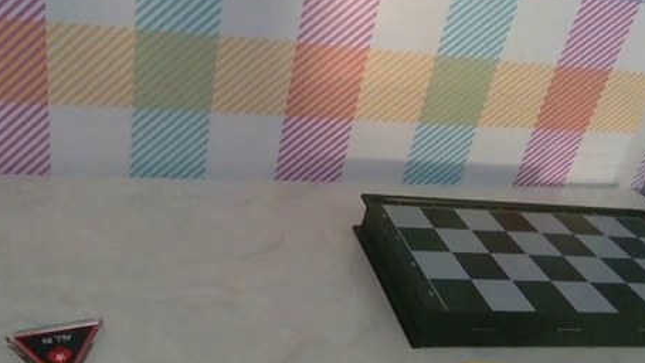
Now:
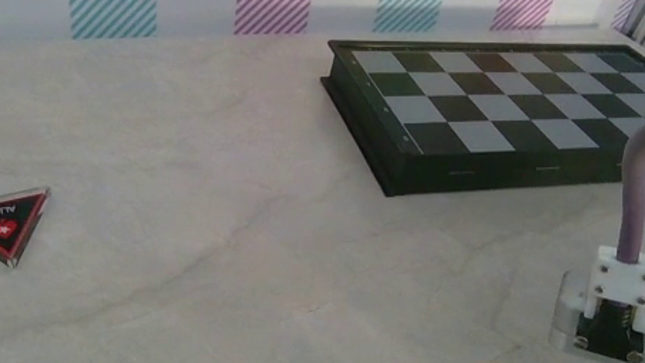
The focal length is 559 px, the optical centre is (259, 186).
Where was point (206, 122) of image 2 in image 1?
[246, 264]
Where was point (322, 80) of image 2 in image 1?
[354, 228]
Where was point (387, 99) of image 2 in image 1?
[414, 254]
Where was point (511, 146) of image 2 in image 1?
[532, 307]
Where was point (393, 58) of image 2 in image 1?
[420, 214]
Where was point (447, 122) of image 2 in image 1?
[470, 279]
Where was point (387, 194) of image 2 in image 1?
[413, 346]
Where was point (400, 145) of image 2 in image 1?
[425, 300]
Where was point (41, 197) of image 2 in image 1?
[95, 328]
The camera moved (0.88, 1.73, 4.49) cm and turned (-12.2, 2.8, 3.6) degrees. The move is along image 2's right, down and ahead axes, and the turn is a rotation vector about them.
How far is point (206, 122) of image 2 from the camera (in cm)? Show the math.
Same point in image 1: (246, 264)
Lens distortion: small
Without the rotation = (246, 264) rotated by (12.2, -2.8, -3.6) degrees = (220, 146)
Disparity in y = 146 - 122 = 24 px
Pixels from centre = 146 - 186 = -40 px
Depth = (focal length * move down - pixels from centre * move ahead) / disparity = (559 * 1.73 - (-40) * 4.49) / 24 = (967.07 - (-179.6)) / 24 = 1146.67 / 24 = 47.8 cm
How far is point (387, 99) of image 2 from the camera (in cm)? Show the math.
Same point in image 1: (414, 254)
Lens distortion: small
Without the rotation = (414, 254) rotated by (12.2, -2.8, -3.6) degrees = (385, 126)
Disparity in y = 126 - 99 = 27 px
Pixels from centre = 126 - 186 = -60 px
Depth = (focal length * move down - pixels from centre * move ahead) / disparity = (559 * 1.73 - (-60) * 4.49) / 27 = (967.07 - (-269.4)) / 27 = 1236.47 / 27 = 45.8 cm
